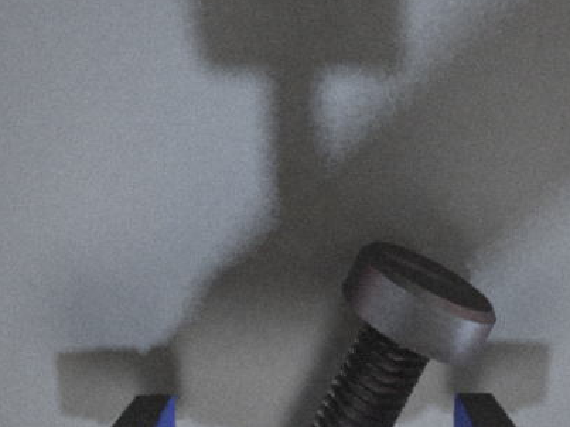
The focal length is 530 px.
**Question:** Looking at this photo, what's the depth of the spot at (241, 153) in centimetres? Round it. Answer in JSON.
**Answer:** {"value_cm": 15}

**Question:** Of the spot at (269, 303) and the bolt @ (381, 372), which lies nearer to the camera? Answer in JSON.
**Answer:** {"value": "bolt @ (381, 372)"}

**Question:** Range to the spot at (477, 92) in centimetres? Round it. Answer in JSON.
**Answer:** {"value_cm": 14}

